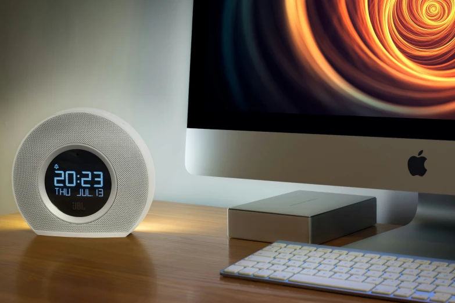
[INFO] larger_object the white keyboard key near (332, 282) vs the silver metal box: The silver metal box.
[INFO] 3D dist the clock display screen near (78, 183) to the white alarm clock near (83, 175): 12 mm.
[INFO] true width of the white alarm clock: 183 mm.
